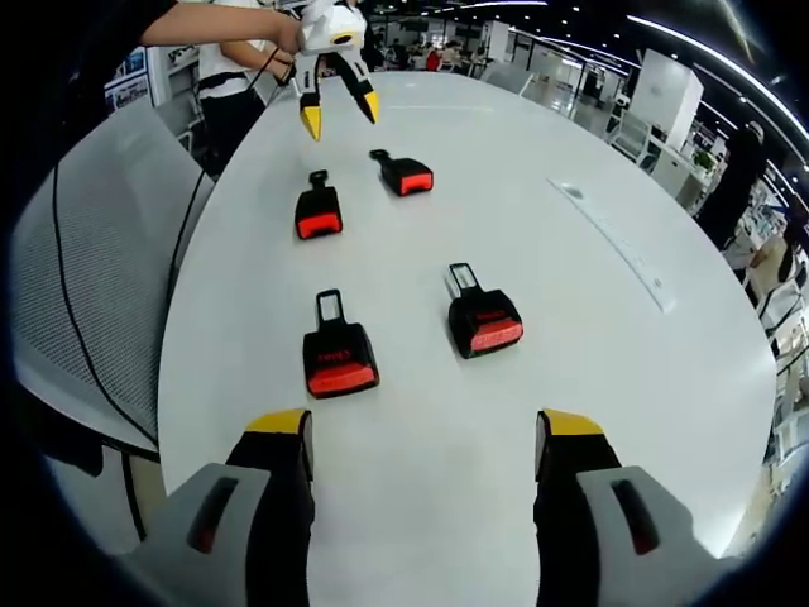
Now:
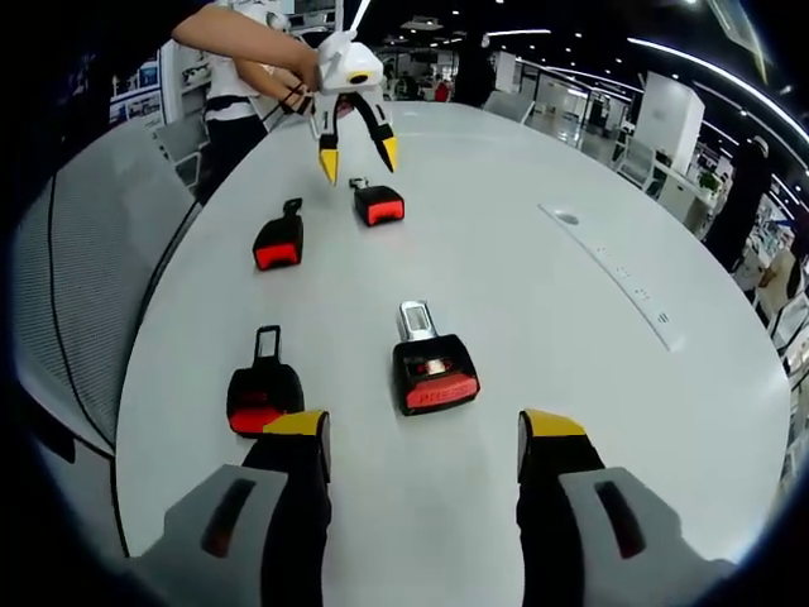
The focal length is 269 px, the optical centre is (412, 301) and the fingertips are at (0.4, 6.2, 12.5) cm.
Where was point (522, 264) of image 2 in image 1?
[539, 233]
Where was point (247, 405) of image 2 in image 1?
[326, 364]
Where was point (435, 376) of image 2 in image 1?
[492, 321]
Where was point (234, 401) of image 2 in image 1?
[311, 363]
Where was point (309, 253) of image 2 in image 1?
[347, 222]
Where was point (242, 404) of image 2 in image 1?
[320, 364]
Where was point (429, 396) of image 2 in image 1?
[488, 339]
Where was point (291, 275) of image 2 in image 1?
[334, 243]
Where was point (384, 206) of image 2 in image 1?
[416, 178]
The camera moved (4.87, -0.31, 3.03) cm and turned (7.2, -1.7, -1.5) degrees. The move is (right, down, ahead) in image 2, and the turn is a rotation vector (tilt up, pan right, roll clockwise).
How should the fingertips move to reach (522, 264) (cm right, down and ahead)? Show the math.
In image 1: (539, 233)
Lens distortion: too large to triangulate
Estimated depth ~ 27.6 cm
Right of the camera ~ 12.1 cm
Down from the camera ~ -4.0 cm
From the fingertips = (right, down, depth) - fingertips = (12.1, -4.0, 27.6) - (0.4, 6.2, 12.5) = (11.7, -10.2, 15.1) cm
Between the fingers? no
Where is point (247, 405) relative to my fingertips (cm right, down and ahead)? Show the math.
In image 1: (326, 364)
Lens distortion: too large to triangulate
Estimated depth ~ 13.4 cm
Right of the camera ~ -10.2 cm
Down from the camera ~ 6.4 cm
From the fingertips = (right, down, depth) - fingertips = (-10.2, 6.4, 13.4) - (0.4, 6.2, 12.5) = (-10.6, 0.2, 0.9) cm
Between the fingers? no
